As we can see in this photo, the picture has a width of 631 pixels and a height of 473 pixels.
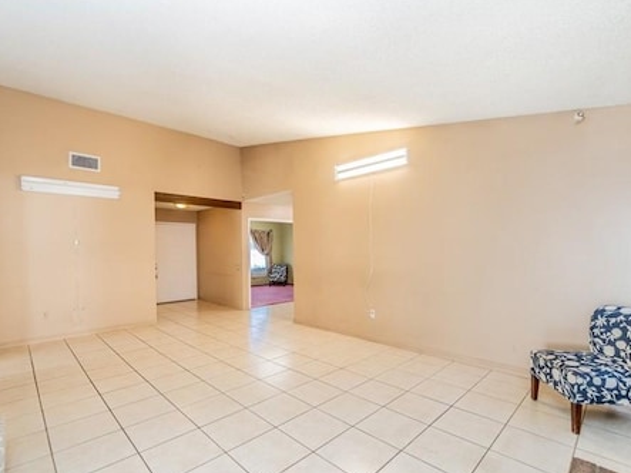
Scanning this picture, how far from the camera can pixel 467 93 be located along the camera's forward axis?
3051 mm

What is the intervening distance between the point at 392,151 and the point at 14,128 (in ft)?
15.7

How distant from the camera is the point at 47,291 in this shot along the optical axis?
4.49m

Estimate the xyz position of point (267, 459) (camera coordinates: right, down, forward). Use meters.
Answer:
(-0.31, 1.44, 2.05)

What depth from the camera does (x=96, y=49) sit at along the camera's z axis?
2.93 metres

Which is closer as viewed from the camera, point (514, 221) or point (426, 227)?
point (514, 221)

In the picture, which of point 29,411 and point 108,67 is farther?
point 108,67

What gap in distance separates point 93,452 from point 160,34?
302 cm

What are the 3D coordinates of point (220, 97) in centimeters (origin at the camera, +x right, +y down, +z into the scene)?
(-108, -156, 381)

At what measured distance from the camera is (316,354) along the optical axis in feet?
13.4

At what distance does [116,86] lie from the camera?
3.78 meters

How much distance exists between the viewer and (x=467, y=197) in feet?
12.1

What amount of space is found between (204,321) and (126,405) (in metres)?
3.10

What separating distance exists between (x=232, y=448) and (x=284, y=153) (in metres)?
4.63

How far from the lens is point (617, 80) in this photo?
2.55m

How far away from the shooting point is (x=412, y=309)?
415 centimetres

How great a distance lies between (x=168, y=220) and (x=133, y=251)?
2543mm

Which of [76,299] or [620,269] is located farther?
[76,299]

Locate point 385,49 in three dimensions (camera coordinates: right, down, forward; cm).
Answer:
(52, -139, 251)

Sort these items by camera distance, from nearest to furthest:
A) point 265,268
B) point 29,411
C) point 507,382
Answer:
point 29,411
point 507,382
point 265,268

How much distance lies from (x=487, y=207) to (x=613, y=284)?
128cm

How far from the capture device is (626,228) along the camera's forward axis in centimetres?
284

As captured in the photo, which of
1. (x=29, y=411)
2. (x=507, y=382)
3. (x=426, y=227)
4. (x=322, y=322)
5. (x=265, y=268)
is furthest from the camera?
(x=265, y=268)
